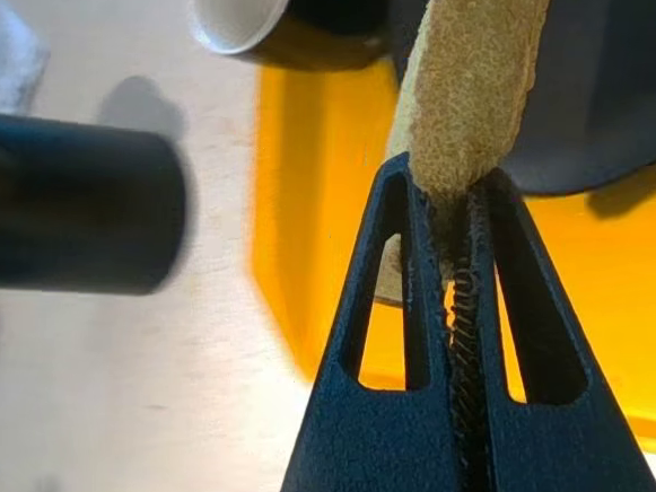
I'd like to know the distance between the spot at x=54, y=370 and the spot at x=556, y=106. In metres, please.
about 0.547m
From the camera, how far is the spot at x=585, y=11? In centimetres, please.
about 33.1cm
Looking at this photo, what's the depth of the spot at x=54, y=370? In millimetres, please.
about 701mm
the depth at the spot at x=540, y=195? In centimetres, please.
about 34.7cm
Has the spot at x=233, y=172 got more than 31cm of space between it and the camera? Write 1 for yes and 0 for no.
1
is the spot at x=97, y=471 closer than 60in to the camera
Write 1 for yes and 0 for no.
1
